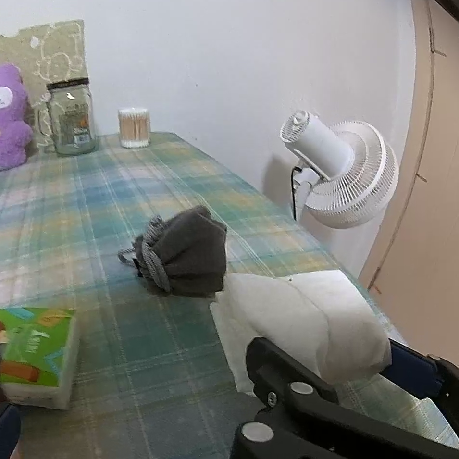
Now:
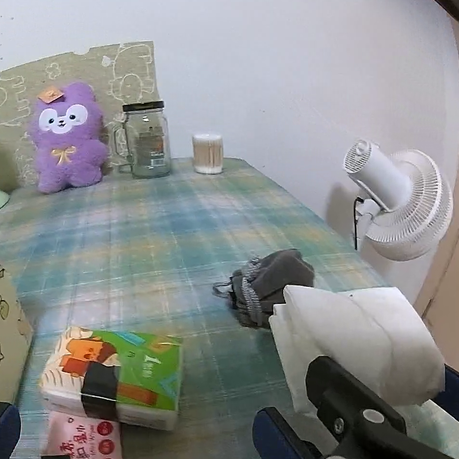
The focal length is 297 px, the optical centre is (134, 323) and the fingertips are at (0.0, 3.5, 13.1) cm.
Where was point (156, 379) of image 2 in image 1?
[41, 354]
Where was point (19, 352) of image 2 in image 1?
out of view
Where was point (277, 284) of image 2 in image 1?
[180, 246]
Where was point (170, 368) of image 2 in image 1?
[59, 342]
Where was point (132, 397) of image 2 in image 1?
[15, 374]
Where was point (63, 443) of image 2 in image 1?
out of view
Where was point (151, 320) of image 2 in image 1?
[54, 295]
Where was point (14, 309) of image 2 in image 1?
out of view
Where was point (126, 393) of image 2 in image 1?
[9, 371]
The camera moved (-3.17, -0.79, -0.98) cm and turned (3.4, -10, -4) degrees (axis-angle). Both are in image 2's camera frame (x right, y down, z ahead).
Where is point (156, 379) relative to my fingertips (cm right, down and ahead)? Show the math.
Match in image 1: (41, 354)
Lens distortion: small
With the camera's turn undone = (41, 354) rotated by (-3.4, 10, 4) degrees = (93, 366)
Shift in x = 93 - 156 = -63 px
Pixels from centre = 93 - 134 = -41 px
Depth = (focal length · move right - pixels from centre · move ahead) / shift = (297 · (-3.17) - (-41) · (-0.98)) / (-63) = (-941.49 - 40.18) / (-63) = -981.67 / (-63) = 15.6 cm
Right of the camera = (x - centre x) · depth / focal length = (156 - 134) · 15.6 / 297 = 1.2 cm
Down from the camera = (y - centre y) · depth / focal length = (379 - 323) · 15.6 / 297 = 2.9 cm
Offset = (right, down, depth) - fingertips = (1.2, 2.9, 15.6) - (0.0, 3.5, 13.1) = (1.2, -0.6, 2.5) cm
If I closed now, would that point be between the fingertips? no
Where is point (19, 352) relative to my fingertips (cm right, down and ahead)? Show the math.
Match in image 1: out of view, so can't triangulate
Depth ≈ 19.1 cm
Right of the camera ≈ -7.8 cm
Down from the camera ≈ 2.0 cm
Offset = (right, down, depth) - fingertips = (-7.8, 2.0, 19.1) - (0.0, 3.5, 13.1) = (-7.8, -1.5, 6.0) cm
If I closed now, would that point be between the fingertips? no
